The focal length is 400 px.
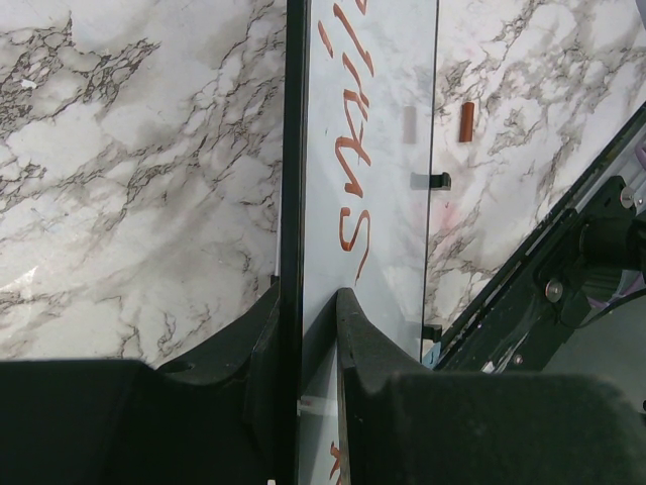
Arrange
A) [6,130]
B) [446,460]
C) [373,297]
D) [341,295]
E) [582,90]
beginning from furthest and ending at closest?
[582,90], [6,130], [373,297], [341,295], [446,460]

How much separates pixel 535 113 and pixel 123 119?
1.433 ft

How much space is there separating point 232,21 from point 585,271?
19.86 inches

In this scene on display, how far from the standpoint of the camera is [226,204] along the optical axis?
323 millimetres

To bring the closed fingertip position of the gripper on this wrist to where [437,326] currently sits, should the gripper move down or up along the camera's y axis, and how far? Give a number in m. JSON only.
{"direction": "down", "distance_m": 0.063}

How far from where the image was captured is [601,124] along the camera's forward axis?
0.511m

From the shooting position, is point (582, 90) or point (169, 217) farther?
point (582, 90)

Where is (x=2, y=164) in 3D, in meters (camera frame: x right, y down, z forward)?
(-0.218, -0.056, 0.263)

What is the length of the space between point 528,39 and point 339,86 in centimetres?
42.7

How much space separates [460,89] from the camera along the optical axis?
1.359ft

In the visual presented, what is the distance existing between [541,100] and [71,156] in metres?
0.487

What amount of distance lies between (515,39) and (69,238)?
1.593ft

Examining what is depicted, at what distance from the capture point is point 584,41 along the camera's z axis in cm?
48.7

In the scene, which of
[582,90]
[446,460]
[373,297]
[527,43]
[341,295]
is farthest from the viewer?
[582,90]

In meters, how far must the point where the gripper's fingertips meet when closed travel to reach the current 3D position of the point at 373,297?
0.068

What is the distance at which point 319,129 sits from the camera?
120mm

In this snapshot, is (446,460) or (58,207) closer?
(446,460)

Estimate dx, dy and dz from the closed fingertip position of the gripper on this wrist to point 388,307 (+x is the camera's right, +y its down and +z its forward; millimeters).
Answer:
(46, 19, 101)

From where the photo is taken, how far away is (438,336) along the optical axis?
0.403 meters

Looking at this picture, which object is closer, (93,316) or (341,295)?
(341,295)

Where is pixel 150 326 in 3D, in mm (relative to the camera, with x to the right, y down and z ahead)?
(-137, 62, 307)

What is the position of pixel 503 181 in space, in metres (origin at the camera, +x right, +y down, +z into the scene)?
(0.202, -0.075, 0.448)

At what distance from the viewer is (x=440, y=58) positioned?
0.402 metres

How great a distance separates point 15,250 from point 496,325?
46.4 centimetres

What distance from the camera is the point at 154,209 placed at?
0.302 metres

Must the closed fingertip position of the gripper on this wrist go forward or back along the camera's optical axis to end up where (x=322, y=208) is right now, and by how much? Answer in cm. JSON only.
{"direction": "back", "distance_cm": 2.3}

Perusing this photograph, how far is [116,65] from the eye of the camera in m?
0.285
